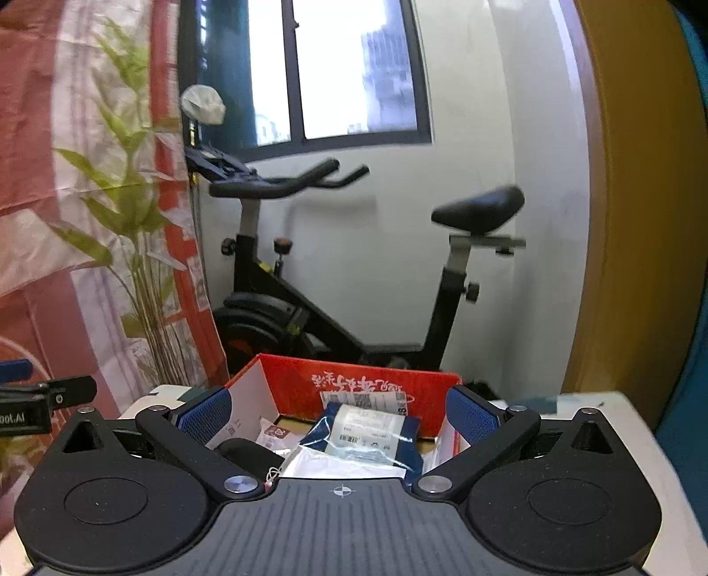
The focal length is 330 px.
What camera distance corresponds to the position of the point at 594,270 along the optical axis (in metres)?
0.452

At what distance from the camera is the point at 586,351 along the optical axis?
48.7 cm

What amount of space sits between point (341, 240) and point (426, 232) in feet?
0.978

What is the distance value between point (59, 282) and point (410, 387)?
0.603 m

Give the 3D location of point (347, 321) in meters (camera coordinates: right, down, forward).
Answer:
(0.036, 0.042, 1.257)

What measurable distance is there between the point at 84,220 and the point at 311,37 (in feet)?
3.811

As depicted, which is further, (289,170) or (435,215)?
(289,170)

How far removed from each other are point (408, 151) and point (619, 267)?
0.779 metres

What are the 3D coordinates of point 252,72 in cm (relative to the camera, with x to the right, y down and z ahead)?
(-37.8, -104.6, 114.3)

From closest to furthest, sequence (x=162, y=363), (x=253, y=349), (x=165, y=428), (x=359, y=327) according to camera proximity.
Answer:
1. (x=165, y=428)
2. (x=162, y=363)
3. (x=253, y=349)
4. (x=359, y=327)

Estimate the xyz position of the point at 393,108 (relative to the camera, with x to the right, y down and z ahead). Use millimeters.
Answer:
(210, -765, 1076)

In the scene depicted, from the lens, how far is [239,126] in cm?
125.0

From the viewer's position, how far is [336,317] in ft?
4.146

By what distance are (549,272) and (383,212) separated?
22.86 inches

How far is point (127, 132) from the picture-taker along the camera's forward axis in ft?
1.736

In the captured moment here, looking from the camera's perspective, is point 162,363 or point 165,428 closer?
point 165,428

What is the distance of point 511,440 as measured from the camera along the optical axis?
6.8 cm

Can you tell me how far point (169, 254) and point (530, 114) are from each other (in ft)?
3.320

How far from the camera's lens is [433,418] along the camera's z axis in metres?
0.440

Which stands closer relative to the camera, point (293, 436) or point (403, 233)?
point (293, 436)

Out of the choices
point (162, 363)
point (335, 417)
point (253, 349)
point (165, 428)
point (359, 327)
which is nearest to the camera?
point (165, 428)

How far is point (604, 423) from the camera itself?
66 millimetres

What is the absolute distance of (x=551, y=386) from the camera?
0.659 m
